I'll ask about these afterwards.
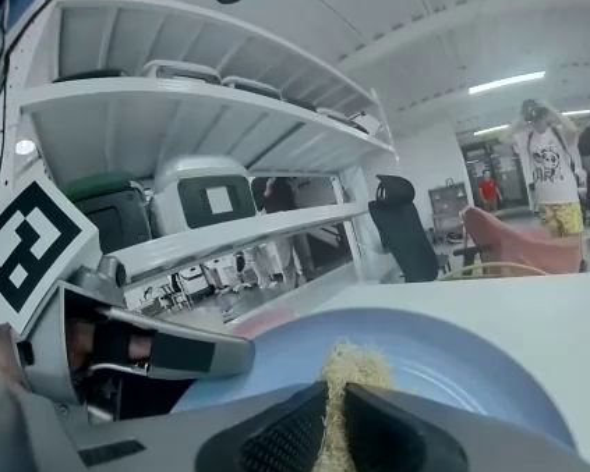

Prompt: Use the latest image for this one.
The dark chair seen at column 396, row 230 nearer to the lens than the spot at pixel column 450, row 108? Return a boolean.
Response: True

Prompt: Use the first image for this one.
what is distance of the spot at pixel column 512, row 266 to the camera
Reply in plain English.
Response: The picture puts the spot at pixel column 512, row 266 at a depth of 1.3 feet.

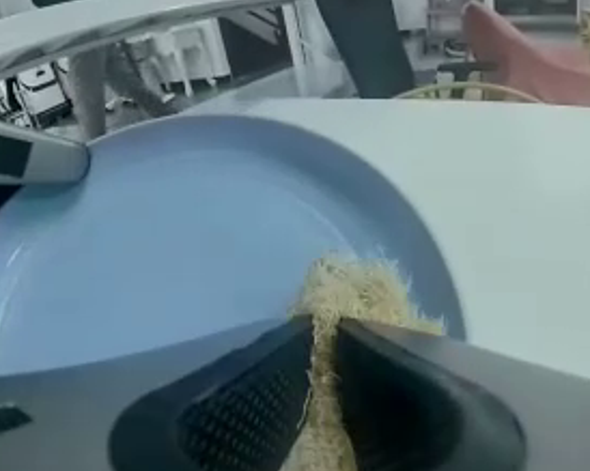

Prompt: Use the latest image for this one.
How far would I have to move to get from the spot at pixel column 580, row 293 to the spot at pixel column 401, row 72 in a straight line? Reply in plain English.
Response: In the real scene, the spot at pixel column 580, row 293 and the spot at pixel column 401, row 72 are separated by 3.8 feet, point to point.

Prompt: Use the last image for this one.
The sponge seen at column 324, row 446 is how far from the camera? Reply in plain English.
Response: The camera sees the sponge seen at column 324, row 446 at a depth of 0.4 feet.

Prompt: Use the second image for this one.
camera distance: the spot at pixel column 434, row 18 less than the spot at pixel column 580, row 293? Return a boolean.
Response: False

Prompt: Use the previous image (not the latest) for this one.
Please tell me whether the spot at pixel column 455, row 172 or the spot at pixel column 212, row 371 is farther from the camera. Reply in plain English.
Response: Out of the spot at pixel column 455, row 172 and the spot at pixel column 212, row 371, the one further from the camera is the spot at pixel column 455, row 172.

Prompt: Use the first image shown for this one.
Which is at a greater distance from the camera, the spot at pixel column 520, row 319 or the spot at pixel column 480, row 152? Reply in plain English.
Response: From the camera's viewpoint, the farther of the spot at pixel column 520, row 319 and the spot at pixel column 480, row 152 is the spot at pixel column 480, row 152.

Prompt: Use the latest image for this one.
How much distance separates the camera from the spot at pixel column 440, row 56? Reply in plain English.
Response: Seen from the camera, the spot at pixel column 440, row 56 lies at a depth of 12.3 feet.

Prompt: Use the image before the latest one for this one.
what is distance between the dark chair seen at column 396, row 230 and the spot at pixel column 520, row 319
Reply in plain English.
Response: The actual distance between the dark chair seen at column 396, row 230 and the spot at pixel column 520, row 319 is close to 2.6 feet.

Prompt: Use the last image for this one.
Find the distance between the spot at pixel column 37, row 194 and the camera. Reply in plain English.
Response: Relative to the camera, the spot at pixel column 37, row 194 sits at a depth of 0.6 feet.

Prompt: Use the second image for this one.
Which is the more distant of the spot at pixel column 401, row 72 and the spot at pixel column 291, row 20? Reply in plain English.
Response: Between the spot at pixel column 401, row 72 and the spot at pixel column 291, row 20, the one lying at greater depth is the spot at pixel column 291, row 20.

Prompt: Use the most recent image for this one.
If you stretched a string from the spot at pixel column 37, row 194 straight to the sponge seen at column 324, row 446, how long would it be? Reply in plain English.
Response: distance from the spot at pixel column 37, row 194 to the sponge seen at column 324, row 446 is roughly 0.7 feet

